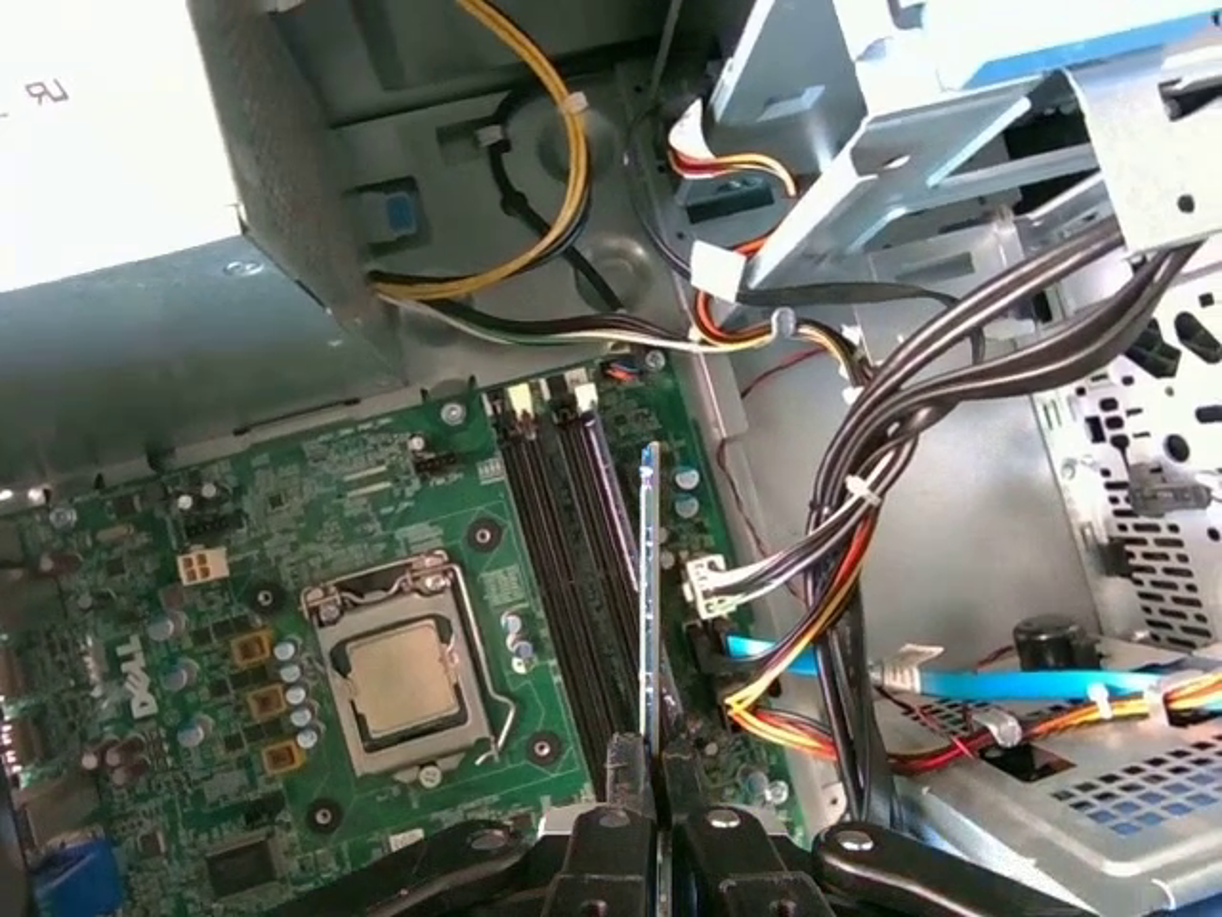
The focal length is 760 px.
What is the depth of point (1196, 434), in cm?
24.4
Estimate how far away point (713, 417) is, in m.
0.279
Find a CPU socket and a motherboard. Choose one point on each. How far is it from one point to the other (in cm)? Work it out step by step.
CPU socket: at (396, 625), depth ≈ 25.2 cm
Motherboard: at (316, 648), depth ≈ 25.1 cm
Gap across the image ≈ 2.8 cm
Depth gap = 25.2 − 25.1 = 0.1 cm
Straight-line distance = √(gap across the image² + depth gap²) = √(2.8² + 0.1²) = 2.8 cm
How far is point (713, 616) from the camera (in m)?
0.245
